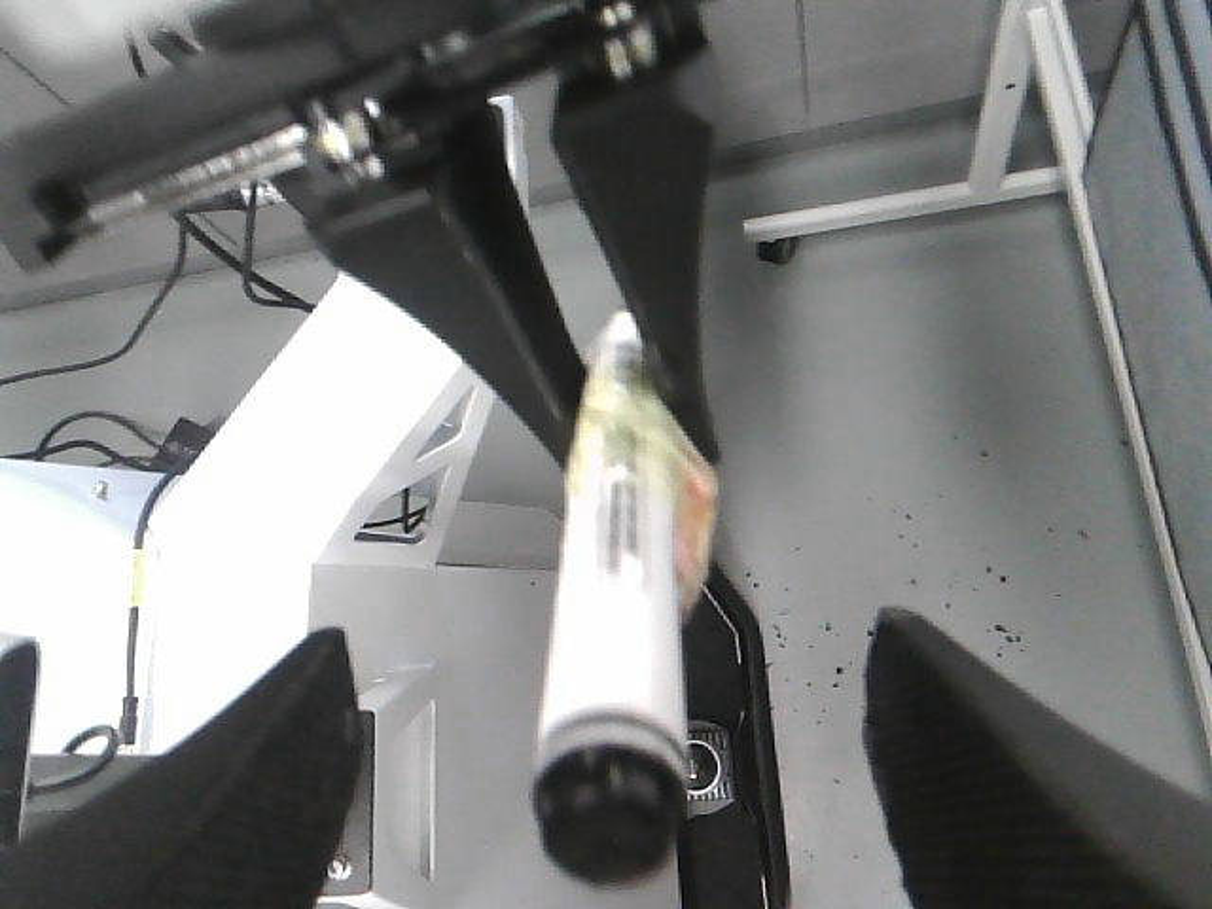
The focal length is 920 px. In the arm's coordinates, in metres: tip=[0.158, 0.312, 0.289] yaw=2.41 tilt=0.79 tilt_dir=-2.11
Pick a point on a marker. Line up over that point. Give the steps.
Marker: at (618, 623)
Where the gripper would land: (619, 686)
Error right in the image ≈ 0.004 m
Error up in the image ≈ 0.003 m
Image right, in the arm's axes = (cos(yaw), sin(yaw)) = (cos(2.41), sin(2.41)) = (-0.744, 0.668)
Image up, in the arm's axes = (-sin(yaw), cos(yaw)) = (-0.668, -0.744)
Move = error right * image right + error up * image up = 0.004 * (-0.744, 0.668) + 0.003 * (-0.668, -0.744) = (-0.005, 0.000) m
Target = tip + move = (0.158, 0.312) + (-0.005, 0.000) = (0.153, 0.312) m
Length of the move = sqrt((-0.005)^2 + 0.000^2) = 0.005 m
Lined up before the move (within 0.02 m)? 0.005 < 0.02, so yes
